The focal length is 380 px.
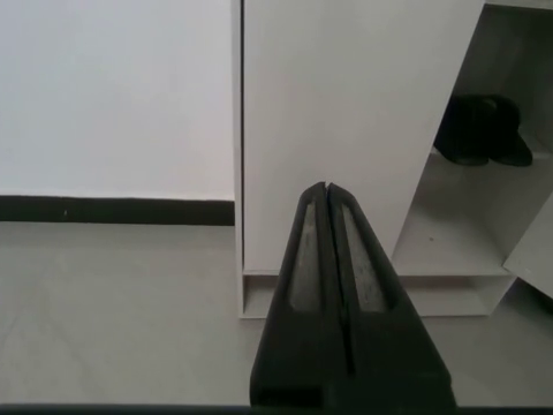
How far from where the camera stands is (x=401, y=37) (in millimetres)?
417

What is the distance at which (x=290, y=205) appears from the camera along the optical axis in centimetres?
56.2

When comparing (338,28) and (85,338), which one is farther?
(85,338)

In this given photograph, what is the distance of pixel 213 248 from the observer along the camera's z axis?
0.90m

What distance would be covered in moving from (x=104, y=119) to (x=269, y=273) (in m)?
0.47

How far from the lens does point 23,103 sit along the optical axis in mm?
763

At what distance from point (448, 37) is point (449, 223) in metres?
0.48

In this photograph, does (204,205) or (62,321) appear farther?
(204,205)

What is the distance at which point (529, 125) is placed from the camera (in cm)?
67.7

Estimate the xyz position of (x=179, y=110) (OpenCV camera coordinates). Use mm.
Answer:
(-198, -199, 777)

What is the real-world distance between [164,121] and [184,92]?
8.1 centimetres

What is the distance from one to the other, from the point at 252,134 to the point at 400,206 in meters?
0.27

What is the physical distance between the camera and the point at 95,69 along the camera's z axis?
725 mm

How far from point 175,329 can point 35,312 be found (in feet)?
0.93

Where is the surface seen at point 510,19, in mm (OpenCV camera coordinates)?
(443, -356, 681)

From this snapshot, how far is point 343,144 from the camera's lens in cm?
50.2

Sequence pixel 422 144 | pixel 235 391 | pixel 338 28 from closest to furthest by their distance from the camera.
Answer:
1. pixel 338 28
2. pixel 422 144
3. pixel 235 391

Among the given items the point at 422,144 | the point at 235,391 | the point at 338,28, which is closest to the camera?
the point at 338,28

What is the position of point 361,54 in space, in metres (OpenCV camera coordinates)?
(0.097, -0.175, 0.425)

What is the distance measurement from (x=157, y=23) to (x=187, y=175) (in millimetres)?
324

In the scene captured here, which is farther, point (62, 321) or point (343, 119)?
point (62, 321)

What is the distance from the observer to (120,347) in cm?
71.9

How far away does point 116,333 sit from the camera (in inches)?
29.09
